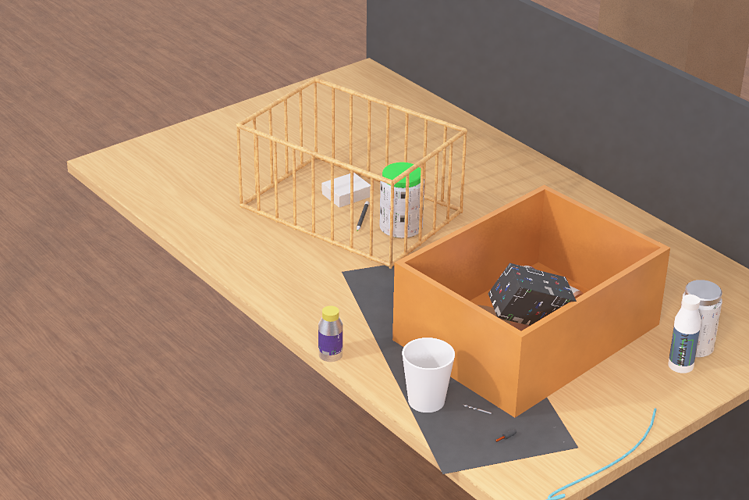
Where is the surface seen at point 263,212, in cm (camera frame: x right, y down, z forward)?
(-22.9, -7.8, 305.6)

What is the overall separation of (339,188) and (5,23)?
124.38 inches

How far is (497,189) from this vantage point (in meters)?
3.167

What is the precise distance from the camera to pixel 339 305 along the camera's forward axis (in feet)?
9.192

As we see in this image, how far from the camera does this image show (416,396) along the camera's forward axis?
2.521m

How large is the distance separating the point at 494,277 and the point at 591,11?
11.134 ft

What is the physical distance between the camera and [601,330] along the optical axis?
2.618 meters

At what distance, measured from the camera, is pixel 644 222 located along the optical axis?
10.053 ft

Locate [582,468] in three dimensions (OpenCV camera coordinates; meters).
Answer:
(0.340, 0.356, 2.425)

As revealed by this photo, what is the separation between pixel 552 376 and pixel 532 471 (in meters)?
0.209

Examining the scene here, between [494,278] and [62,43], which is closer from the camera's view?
[494,278]

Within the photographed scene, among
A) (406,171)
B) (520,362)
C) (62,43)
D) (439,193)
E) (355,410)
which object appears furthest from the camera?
(62,43)

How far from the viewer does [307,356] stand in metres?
2.685

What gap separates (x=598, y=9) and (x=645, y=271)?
3558 mm

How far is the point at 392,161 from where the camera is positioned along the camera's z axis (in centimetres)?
326.2

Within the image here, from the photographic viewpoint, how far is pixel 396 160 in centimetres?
326.5

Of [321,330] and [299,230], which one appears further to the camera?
[299,230]

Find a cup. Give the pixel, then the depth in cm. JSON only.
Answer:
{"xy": [427, 373], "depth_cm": 247.6}
